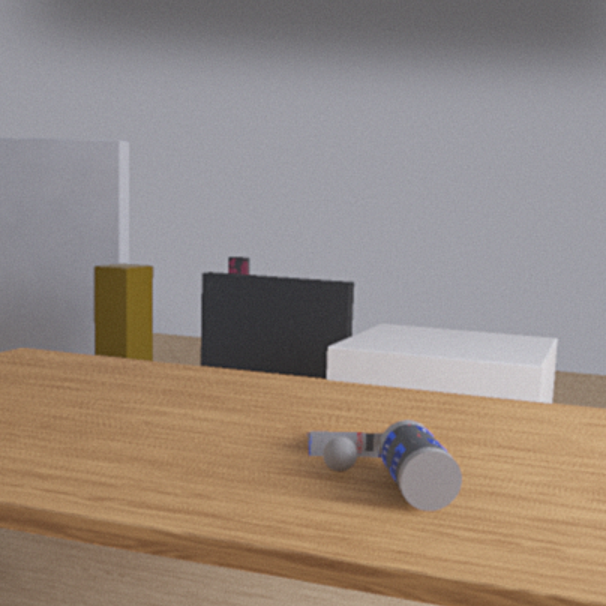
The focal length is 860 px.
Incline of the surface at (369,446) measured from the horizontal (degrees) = 90
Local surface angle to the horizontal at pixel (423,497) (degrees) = 90
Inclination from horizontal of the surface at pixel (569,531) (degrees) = 0
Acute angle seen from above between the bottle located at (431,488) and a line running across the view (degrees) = 85
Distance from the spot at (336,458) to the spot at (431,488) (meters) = 0.153
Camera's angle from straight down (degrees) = 84
